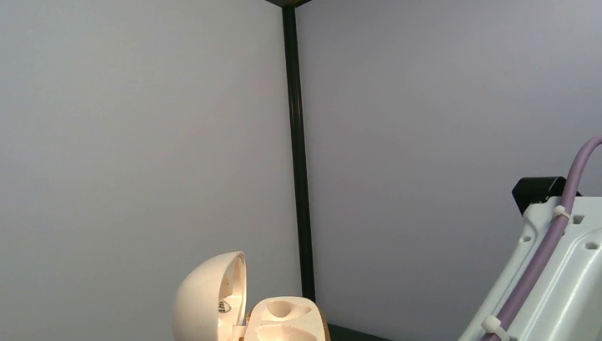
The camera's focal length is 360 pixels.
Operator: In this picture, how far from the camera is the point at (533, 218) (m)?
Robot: It's about 0.245 m away.
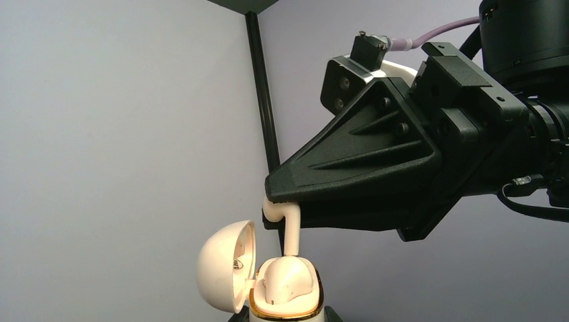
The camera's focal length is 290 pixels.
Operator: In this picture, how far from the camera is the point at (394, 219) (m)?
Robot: It's about 0.154 m away.
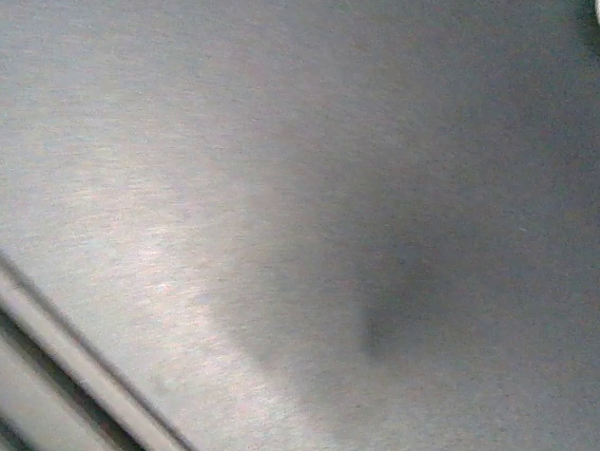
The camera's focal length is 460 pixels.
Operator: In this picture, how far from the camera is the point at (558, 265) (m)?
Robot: It's about 0.137 m away.
